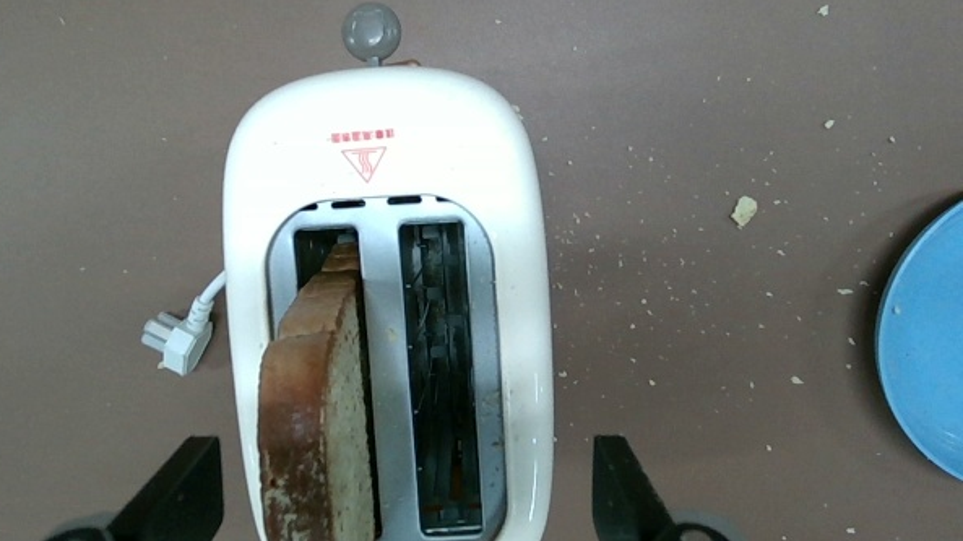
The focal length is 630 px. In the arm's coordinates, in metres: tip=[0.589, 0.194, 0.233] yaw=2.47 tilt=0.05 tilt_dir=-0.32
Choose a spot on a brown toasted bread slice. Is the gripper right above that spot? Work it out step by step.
Brown toasted bread slice: pixel (320, 429)
Going straight down, the gripper lands at: (435, 335)
Error right in the image ≈ -0.026 m
Error up in the image ≈ 0.000 m
Image right, in the arm's axes = (cos(yaw), sin(yaw)) = (cos(2.47), sin(2.47)) = (-0.783, 0.622)
Image up, in the arm's axes = (-sin(yaw), cos(yaw)) = (-0.622, -0.783)
Move = error right × image right + error up × image up = -0.026 × (-0.783, 0.622) + 0.000 × (-0.622, -0.783) = (0.020, -0.016) m
New position = tip + move = (0.589, 0.194) + (0.020, -0.016) = (0.609, 0.178) m
Distance to move = √(0.020² + (-0.016)²) = 0.026 m
Lined up (within 0.02 m)? 0.026 ≥ 0.02, so no
